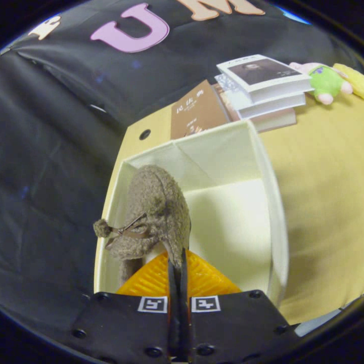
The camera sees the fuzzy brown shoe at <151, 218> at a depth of 132 mm.
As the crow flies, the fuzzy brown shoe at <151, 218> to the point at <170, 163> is 140 mm.
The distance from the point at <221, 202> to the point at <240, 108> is 221 mm.
